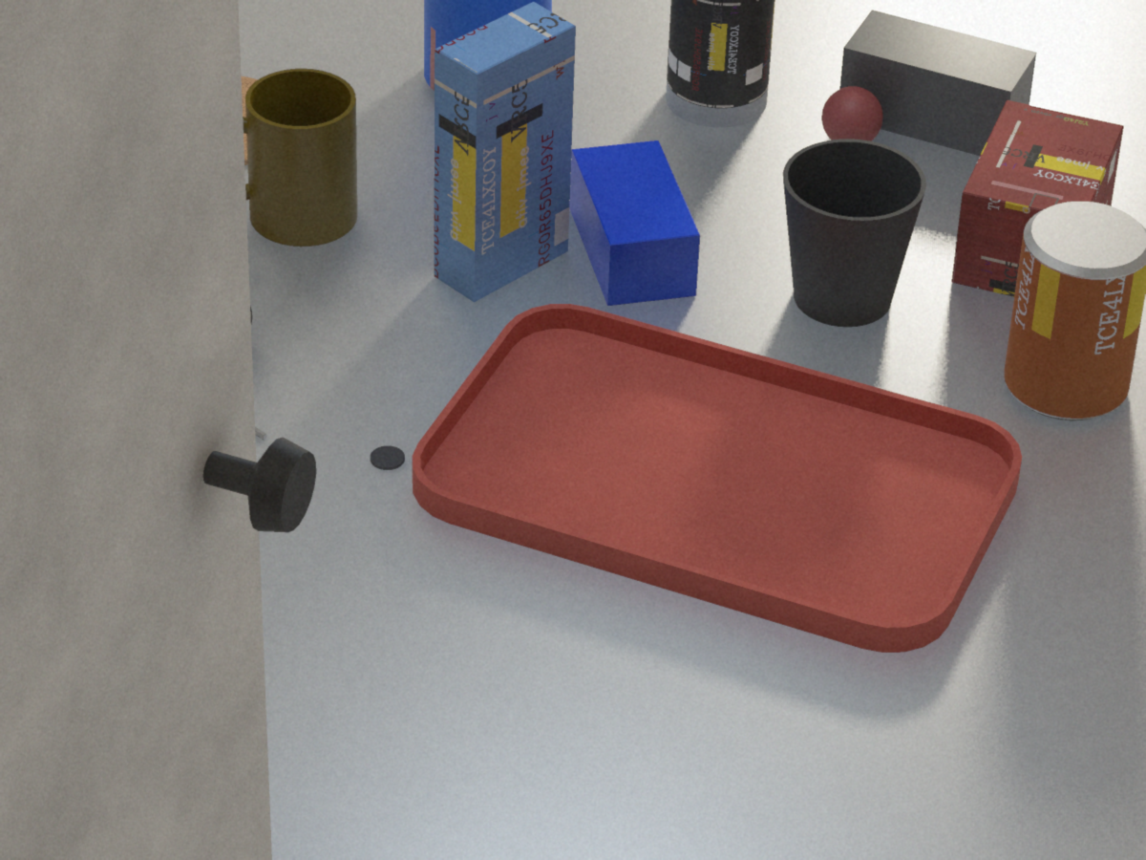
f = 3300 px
Operator: Compute the depth of the tray at pixel (721,475) in camera coordinates. In m, please.
Robot: 1.87
Operator: Say the depth of the box at pixel (502,150). In m, please.
Robot: 1.95
Operator: I want to know how far the block at pixel (634,223) is from the camera. In m, please.
Robot: 1.99
Operator: So how far away from us is the spot at (60,121) in this picture in m?
Robot: 0.80
Operator: From this vantage point, how far off is the spot at (563,1) in m?
Robot: 2.28
Operator: Is the spot at (1074,121) in excess of 0.9 metres from the lens? Yes or no?
Robot: Yes.
Operator: Checking: how far is the spot at (515,39) from my camera right now in m?
Robot: 1.93
Operator: Work out how far the spot at (350,143) is from the camera's viewpoint. In m, please.
Robot: 2.02
